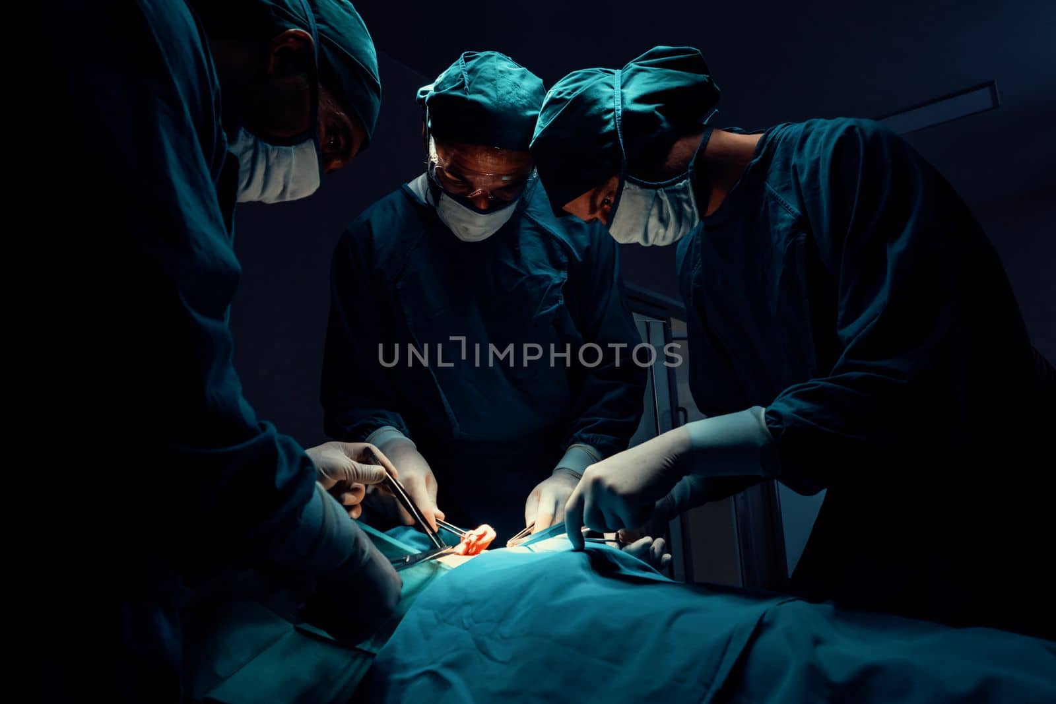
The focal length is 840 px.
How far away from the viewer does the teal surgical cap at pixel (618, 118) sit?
99.2 cm
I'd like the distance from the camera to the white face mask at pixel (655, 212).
102.6 cm
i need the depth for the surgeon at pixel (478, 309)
131.3 cm
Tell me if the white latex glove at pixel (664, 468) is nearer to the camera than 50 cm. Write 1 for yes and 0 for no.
0
